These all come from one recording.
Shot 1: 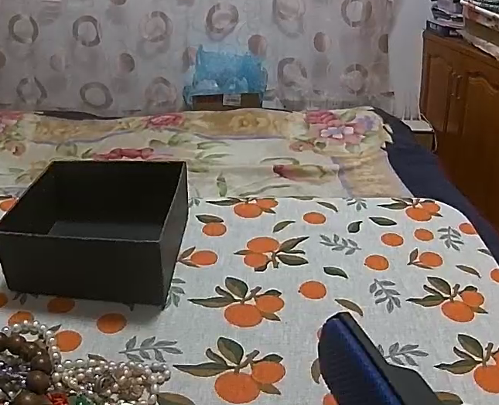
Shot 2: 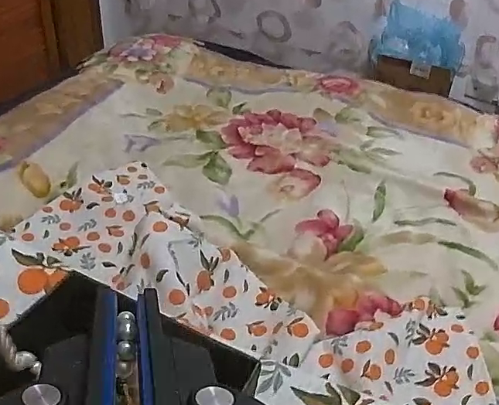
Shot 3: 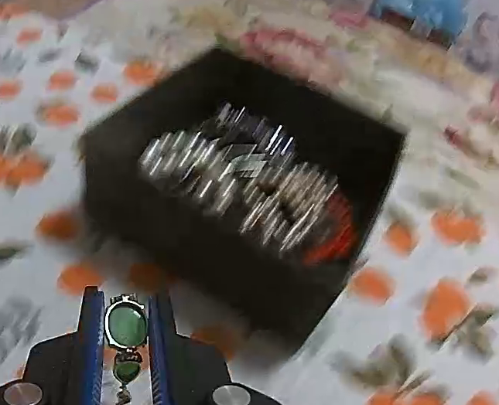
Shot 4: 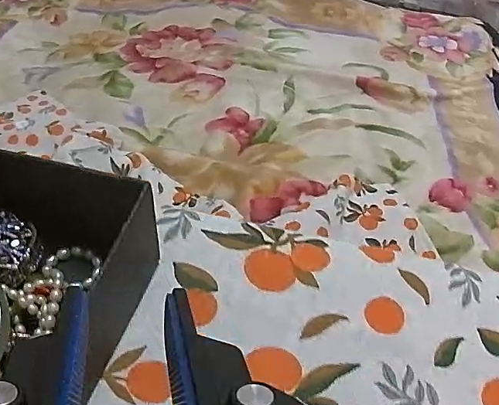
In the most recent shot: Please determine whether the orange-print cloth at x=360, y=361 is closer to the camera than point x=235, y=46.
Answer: Yes
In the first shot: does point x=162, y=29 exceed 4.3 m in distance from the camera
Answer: No
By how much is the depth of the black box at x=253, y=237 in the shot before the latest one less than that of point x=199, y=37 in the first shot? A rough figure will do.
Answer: 2.0 m
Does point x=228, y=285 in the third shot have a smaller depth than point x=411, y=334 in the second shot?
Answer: Yes
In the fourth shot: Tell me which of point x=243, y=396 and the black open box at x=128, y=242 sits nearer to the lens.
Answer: Point x=243, y=396
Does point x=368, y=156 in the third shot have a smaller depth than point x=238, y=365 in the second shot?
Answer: No
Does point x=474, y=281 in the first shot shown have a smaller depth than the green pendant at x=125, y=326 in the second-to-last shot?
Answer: No
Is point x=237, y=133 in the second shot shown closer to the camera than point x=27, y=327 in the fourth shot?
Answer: No
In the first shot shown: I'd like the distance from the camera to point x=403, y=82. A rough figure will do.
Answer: About 2.3 m
